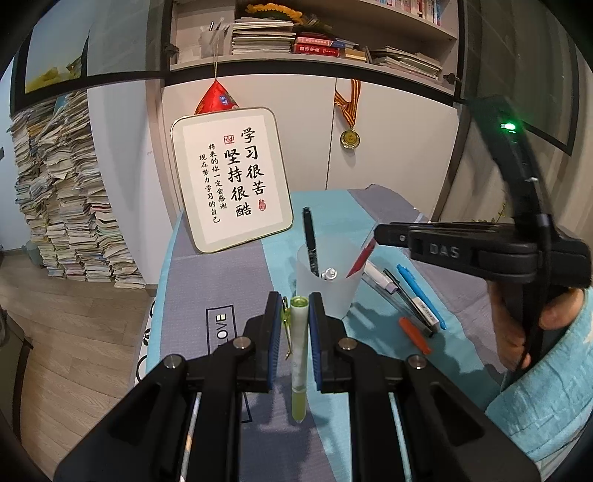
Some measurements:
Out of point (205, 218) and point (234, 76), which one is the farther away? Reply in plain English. Looking at point (205, 218) and point (234, 76), the one further back is point (234, 76).
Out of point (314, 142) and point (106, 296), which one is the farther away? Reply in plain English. Looking at point (314, 142) and point (106, 296), the one further back is point (106, 296).
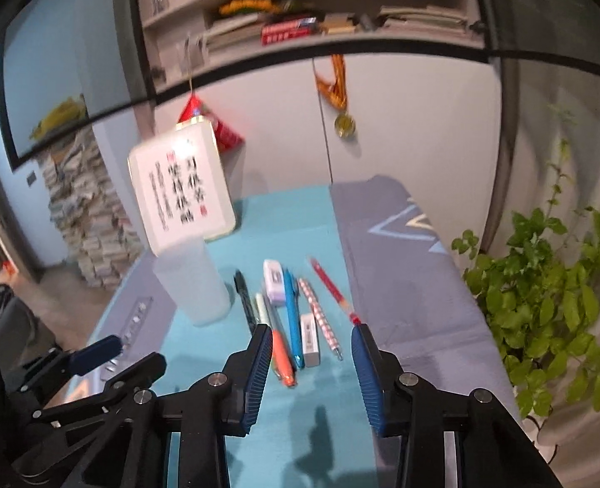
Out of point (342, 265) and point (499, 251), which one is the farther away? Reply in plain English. Looking at point (342, 265) and point (499, 251), the one further back is point (499, 251).
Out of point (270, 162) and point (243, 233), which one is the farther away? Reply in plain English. Looking at point (270, 162) and point (243, 233), the one further back is point (270, 162).
